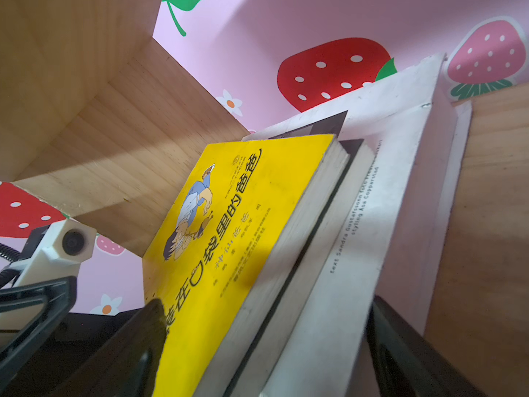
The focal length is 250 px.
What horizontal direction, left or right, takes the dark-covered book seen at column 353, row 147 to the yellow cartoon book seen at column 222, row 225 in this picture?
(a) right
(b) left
b
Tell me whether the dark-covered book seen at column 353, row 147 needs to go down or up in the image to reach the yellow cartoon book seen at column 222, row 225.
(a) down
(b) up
a
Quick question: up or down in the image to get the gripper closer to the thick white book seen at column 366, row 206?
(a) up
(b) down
a
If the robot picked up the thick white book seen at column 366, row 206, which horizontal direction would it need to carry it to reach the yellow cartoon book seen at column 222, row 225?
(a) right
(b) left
b
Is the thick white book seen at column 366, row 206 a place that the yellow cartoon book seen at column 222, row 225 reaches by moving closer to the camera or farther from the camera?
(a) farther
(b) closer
b
